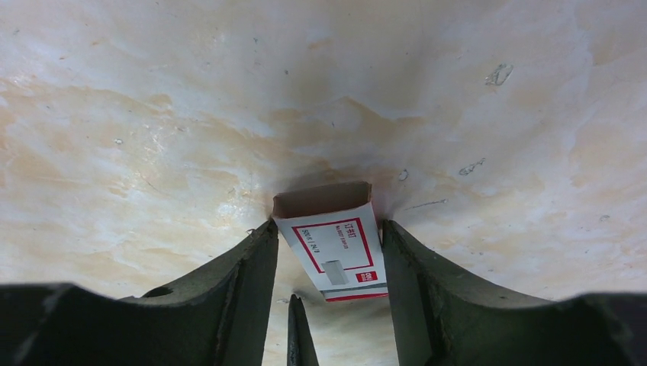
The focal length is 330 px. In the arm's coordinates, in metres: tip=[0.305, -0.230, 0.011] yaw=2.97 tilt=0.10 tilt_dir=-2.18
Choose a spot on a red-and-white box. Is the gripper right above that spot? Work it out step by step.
Red-and-white box: pixel (322, 215)
Where the gripper would land: (328, 225)
Gap right in the picture ≈ -0.003 m
Gap up in the picture ≈ 0.019 m
Picture right, in the arm's axes = (cos(yaw), sin(yaw)) = (cos(2.97), sin(2.97)) = (-0.985, 0.171)
Picture up, in the arm's axes = (-sin(yaw), cos(yaw)) = (-0.171, -0.985)
Move = gap right * picture right + gap up * picture up = -0.003 * (-0.985, 0.171) + 0.019 * (-0.171, -0.985) = (0.000, -0.019) m
Target = tip + move = (0.305, -0.230) + (0.000, -0.019) = (0.305, -0.249) m
Distance to move = sqrt(0.000^2 + (-0.019)^2) = 0.019 m
Lined up (within 0.02 m)? 0.019 < 0.02, so yes
